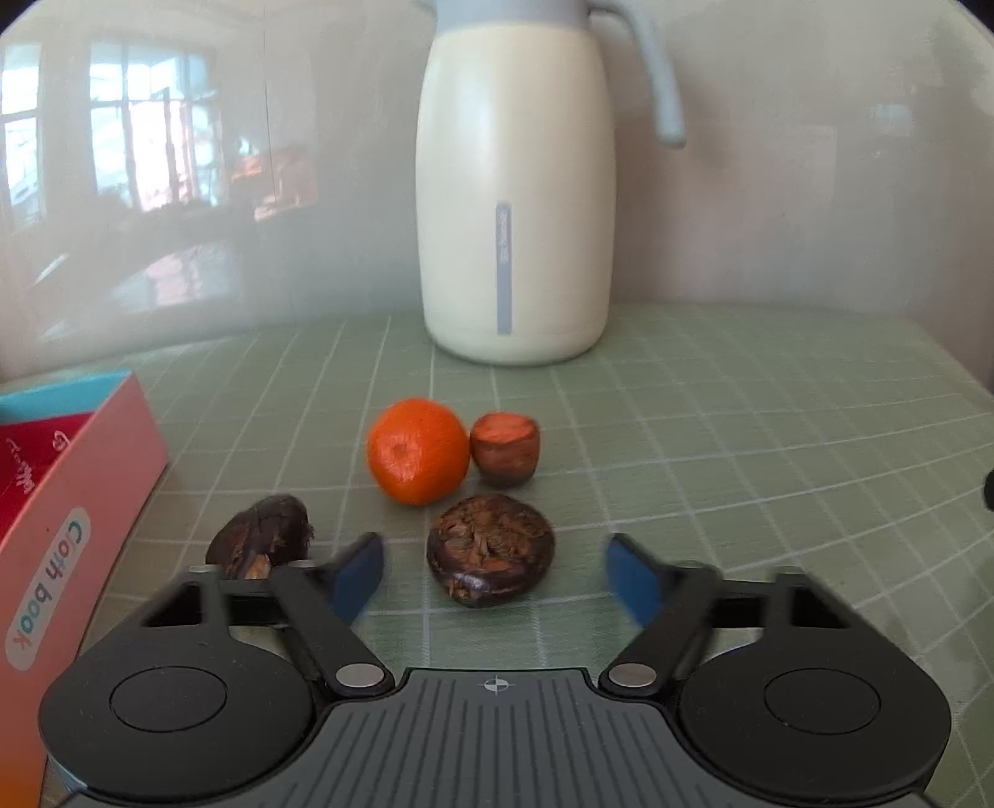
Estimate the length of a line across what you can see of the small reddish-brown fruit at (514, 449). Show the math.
Physical span: about 2.7 cm
Endpoints: (471, 449), (539, 449)
Span in the image = 539 - 471 = 68 px
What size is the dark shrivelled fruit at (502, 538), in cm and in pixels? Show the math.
Physical span: about 4.0 cm
Endpoints: (440, 582), (540, 513)
Span in the image = sqrt((540 - 440)^2 + (582 - 513)^2) = 121 px
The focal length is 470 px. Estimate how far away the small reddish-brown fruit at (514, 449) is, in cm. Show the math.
Depth = focal length * physical span / span in the image = 470 * 2.7 / 68 = 18.7 cm
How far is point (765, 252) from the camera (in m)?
0.37
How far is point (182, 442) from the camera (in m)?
0.22
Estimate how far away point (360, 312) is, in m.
0.38
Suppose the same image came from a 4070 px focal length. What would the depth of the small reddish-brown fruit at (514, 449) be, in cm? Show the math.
Depth = focal length * physical span / span in the image = 4070 * 2.7 / 68 = 161.6 cm
